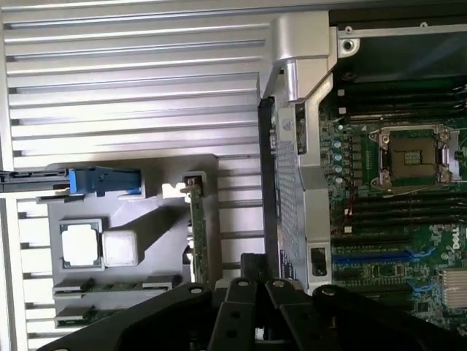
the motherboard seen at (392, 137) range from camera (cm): 34
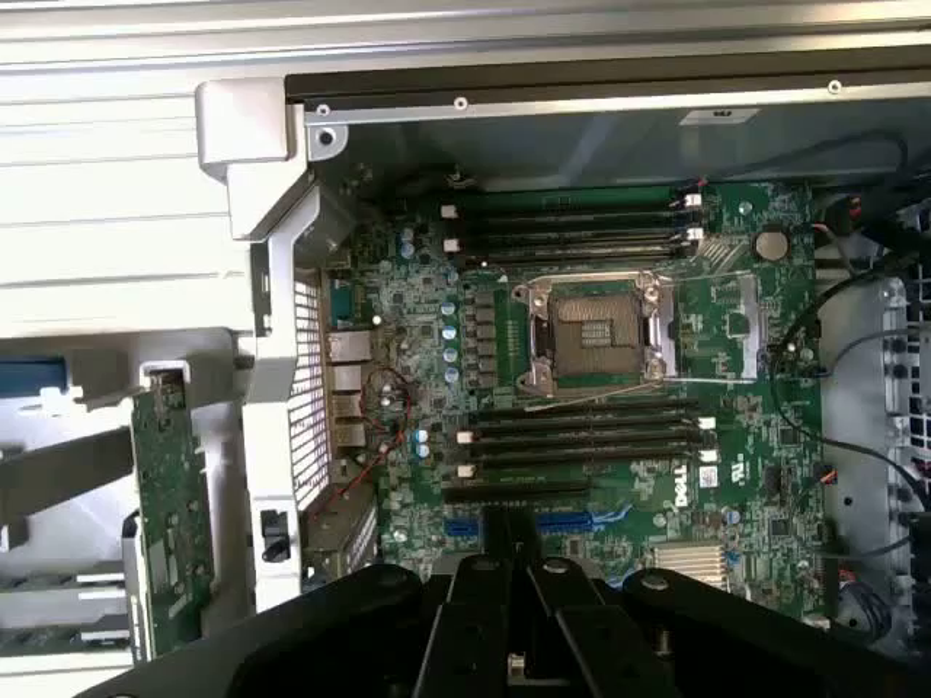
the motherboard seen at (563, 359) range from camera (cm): 36
